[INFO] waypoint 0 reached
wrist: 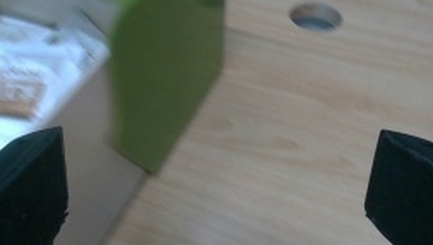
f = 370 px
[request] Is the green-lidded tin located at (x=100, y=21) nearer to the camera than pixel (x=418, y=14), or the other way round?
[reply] Going with the green-lidded tin located at (x=100, y=21).
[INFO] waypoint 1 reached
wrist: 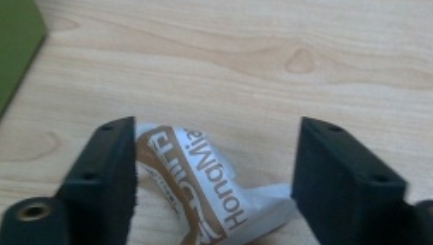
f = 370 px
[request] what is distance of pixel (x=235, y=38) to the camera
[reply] 173 millimeters from the camera.
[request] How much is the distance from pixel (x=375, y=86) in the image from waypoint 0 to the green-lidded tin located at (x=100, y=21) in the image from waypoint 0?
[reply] Looks like 224 millimeters.
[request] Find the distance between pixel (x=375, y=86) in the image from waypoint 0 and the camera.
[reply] 313 millimeters.
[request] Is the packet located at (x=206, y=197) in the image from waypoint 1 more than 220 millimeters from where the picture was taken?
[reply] Nope
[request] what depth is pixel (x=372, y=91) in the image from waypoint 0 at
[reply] 309 millimeters, roughly.
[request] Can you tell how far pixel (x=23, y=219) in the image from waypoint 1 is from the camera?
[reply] That's 60 millimeters.
